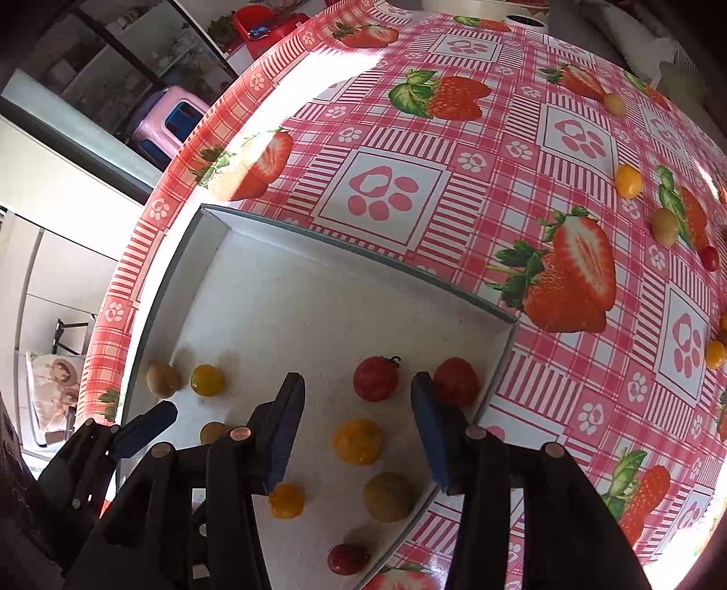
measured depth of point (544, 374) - 12 centimeters.
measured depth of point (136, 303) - 19 centimeters.
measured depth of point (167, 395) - 17 centimeters.
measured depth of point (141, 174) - 84 centimeters.
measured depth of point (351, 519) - 13 centimeters.
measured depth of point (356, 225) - 17 centimeters.
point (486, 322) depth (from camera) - 12 centimeters.
